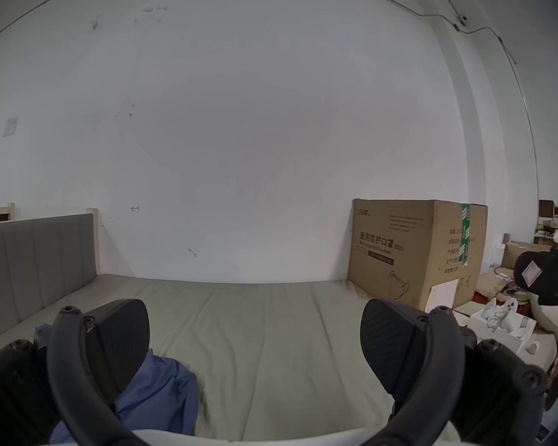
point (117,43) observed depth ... 801 mm
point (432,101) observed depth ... 1349 mm
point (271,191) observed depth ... 1153 mm
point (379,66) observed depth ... 1213 mm
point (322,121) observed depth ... 1175 mm
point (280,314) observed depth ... 830 mm
